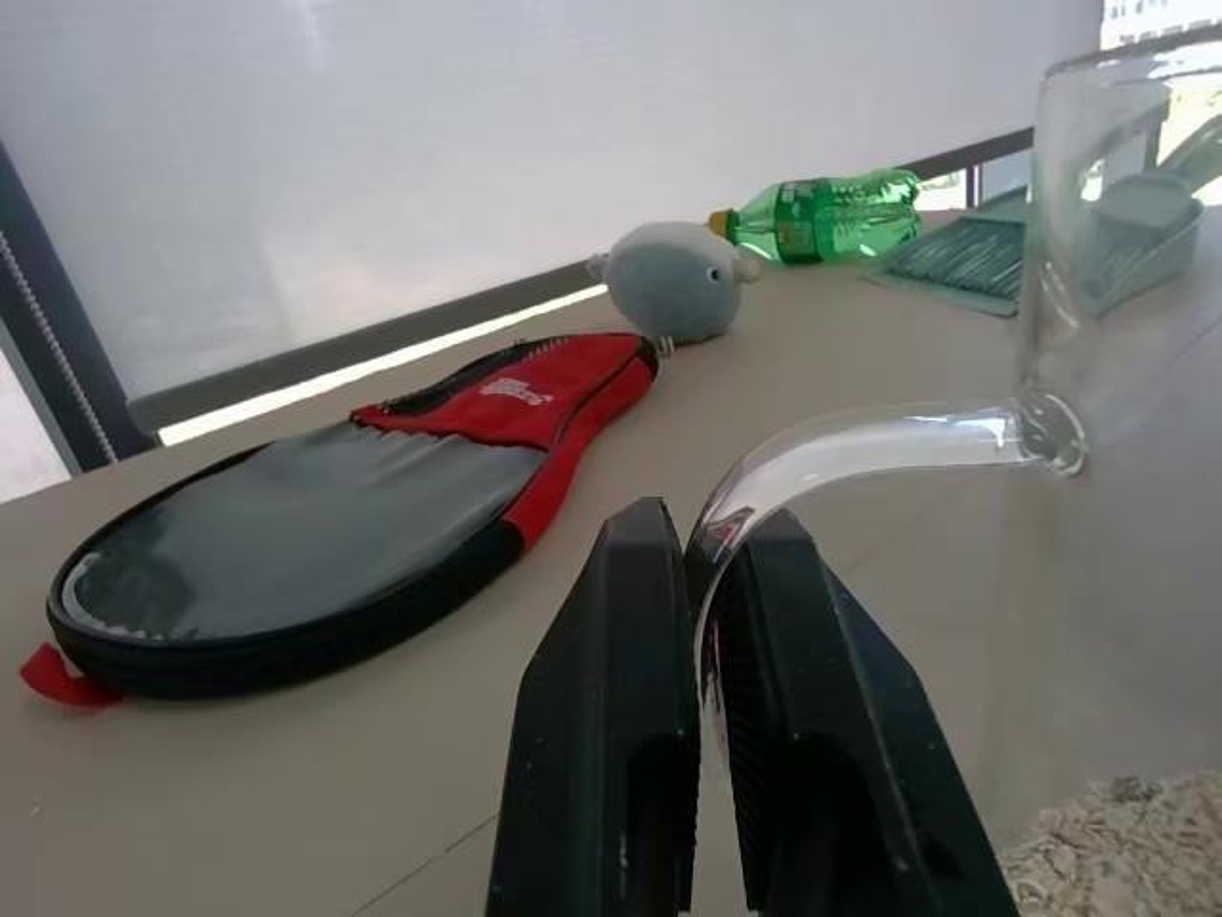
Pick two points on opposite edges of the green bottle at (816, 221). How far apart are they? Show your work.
Actual span ≈ 5.9 cm
Edge pixels: (811, 181), (821, 260)
Span in the image = √((821 − 811)² + (260 − 181)²) = 80 px
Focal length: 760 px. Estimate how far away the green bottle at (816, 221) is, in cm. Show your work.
Depth = focal length × actual span / span in the image = 760 × 5.9 / 80 = 56.0 cm
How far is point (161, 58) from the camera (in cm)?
54.4
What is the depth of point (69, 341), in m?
0.550
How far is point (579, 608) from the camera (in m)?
0.072
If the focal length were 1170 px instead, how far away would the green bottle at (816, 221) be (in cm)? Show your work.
Depth = focal length × actual span / span in the image = 1170 × 5.9 / 80 = 86.3 cm
